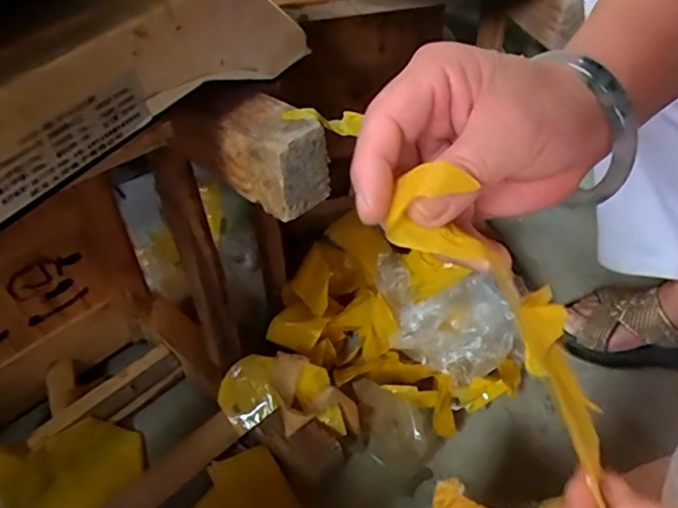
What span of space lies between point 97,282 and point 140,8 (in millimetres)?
439

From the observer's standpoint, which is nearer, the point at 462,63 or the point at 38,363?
the point at 462,63

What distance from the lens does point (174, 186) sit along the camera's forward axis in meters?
0.434

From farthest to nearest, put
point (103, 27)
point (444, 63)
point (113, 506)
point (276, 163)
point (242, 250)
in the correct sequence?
point (242, 250)
point (113, 506)
point (276, 163)
point (103, 27)
point (444, 63)

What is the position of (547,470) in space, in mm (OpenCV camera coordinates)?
(211, 220, 558)

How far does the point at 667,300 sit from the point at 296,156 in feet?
1.545

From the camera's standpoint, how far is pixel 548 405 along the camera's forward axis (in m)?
0.600

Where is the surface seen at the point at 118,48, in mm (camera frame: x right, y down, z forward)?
(-91, -85, 240)

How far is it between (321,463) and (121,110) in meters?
0.395

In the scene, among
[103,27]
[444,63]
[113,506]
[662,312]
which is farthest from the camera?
[662,312]

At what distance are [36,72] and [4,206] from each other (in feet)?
0.166

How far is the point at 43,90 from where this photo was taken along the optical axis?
0.717 ft

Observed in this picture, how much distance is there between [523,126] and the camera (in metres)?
0.201

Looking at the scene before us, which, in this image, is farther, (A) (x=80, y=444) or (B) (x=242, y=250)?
(B) (x=242, y=250)

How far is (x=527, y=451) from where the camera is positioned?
57.5 cm

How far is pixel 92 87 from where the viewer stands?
0.235 meters

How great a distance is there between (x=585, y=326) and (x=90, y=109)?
0.571 meters

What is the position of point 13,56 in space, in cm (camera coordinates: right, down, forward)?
(-12.0, -7.3, 21.7)

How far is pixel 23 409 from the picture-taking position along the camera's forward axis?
2.083 feet

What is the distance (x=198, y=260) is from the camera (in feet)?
1.528

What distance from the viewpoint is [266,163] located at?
0.997 ft

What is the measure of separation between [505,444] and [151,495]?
1.160 ft
